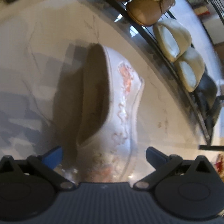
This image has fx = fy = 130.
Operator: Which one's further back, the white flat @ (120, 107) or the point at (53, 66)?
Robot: The point at (53, 66)
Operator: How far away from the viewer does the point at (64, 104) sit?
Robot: Approximately 0.189 meters
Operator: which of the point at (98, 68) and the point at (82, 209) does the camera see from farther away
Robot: The point at (98, 68)
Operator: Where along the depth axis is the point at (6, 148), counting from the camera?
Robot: Approximately 0.132 meters
